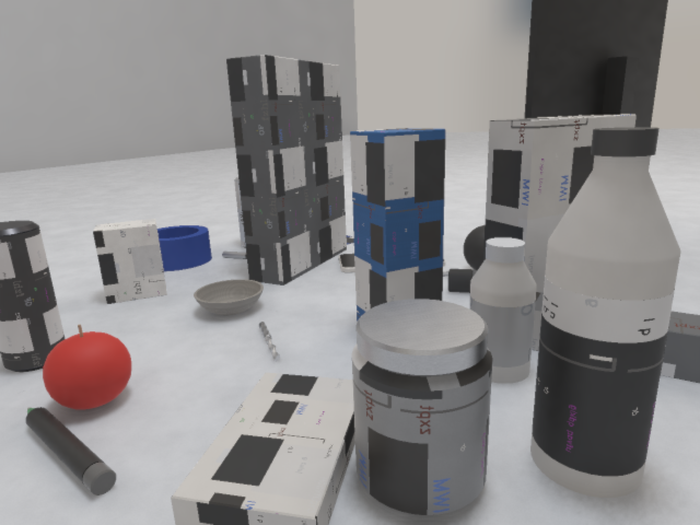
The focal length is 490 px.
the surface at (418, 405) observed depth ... 25 centimetres
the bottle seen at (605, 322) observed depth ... 25 centimetres
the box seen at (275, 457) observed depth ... 29 centimetres
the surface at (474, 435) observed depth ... 26 centimetres
